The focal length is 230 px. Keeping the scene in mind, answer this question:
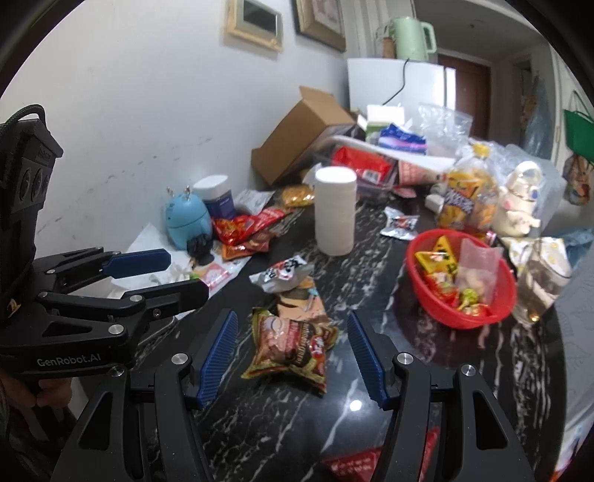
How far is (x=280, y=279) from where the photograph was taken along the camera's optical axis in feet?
0.90

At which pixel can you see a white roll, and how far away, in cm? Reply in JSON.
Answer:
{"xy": [335, 211], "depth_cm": 33.2}

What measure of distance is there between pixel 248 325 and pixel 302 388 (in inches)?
4.33

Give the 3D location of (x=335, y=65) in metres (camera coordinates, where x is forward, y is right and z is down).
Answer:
(0.839, 0.214, -0.934)

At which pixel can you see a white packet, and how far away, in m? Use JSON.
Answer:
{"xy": [281, 276], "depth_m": 0.284}

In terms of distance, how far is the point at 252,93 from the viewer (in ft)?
1.64

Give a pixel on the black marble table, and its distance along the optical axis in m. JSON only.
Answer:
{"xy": [337, 411], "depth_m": 0.187}

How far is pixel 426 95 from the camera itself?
0.70 m

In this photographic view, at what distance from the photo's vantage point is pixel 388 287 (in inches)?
12.27

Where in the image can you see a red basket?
[493, 311]

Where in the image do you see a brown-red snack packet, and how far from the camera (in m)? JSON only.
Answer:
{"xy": [290, 349], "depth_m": 0.205}

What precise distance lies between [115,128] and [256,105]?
0.39 metres

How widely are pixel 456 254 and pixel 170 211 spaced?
0.50m

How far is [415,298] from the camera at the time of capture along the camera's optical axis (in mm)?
288

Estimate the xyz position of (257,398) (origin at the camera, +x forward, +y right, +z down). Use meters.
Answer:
(0.205, -0.037, 0.154)

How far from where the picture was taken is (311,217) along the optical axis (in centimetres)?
48.6

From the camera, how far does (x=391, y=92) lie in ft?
2.49

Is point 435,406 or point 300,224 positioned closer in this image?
point 435,406

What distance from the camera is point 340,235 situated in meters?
0.36

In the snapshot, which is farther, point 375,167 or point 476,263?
point 375,167

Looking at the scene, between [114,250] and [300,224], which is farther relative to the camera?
[300,224]

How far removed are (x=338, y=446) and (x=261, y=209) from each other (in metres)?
0.46
